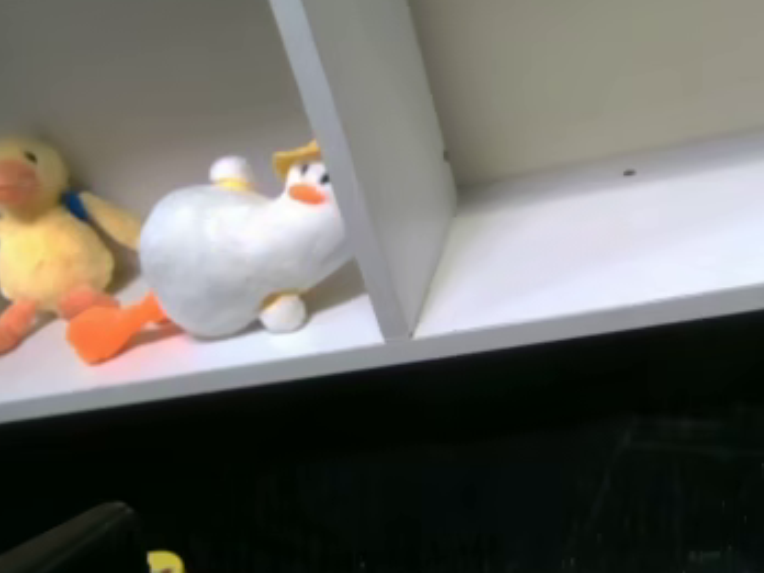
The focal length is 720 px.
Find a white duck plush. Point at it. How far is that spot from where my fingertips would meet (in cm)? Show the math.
Where the fingertips would meet: pixel (490, 524), depth: about 9.9 cm
White duck plush: pixel (240, 249), depth: about 34.0 cm
Forward = object depth - fingertip depth = 34.0 - 9.9 = 24.1 cm
Right of the fingertips: about -11.8 cm
Down from the fingertips: about -5.6 cm
Straight-line distance = sqrt(forward^2 + right^2 + down^2) = sqrt(24.1^2 + (-11.8)^2 + (-5.6)^2) = 27.4 cm
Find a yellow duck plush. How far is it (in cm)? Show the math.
Location: (40, 240)
Opposite edges: (21, 342), (63, 160)
Span in the image = sqrt((63 - 21)^2 + (342 - 160)^2) = 187 px
Physical span: about 11.4 cm
Distance = focal length * physical span / span in the image = 720 * 11.4 / 187 = 43.9 cm
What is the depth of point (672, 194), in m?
0.41
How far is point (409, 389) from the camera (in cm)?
44.2
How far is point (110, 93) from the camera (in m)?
0.44
